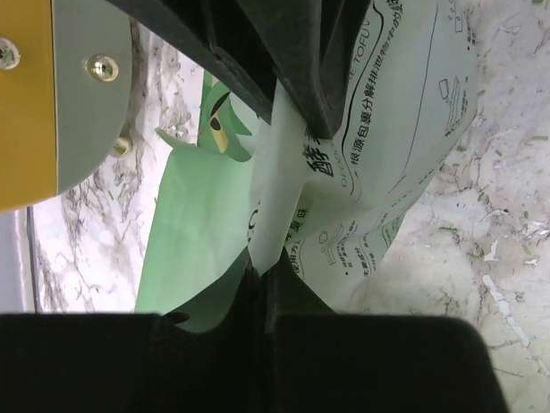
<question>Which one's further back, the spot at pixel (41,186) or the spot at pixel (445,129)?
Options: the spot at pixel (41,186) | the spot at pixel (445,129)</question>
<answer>the spot at pixel (41,186)</answer>
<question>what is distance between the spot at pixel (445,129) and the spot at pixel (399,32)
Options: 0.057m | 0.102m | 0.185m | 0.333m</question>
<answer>0.057m</answer>
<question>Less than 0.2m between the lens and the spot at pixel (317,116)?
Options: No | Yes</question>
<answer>Yes</answer>
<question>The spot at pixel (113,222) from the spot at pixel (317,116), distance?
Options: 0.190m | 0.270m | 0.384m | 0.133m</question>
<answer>0.384m</answer>
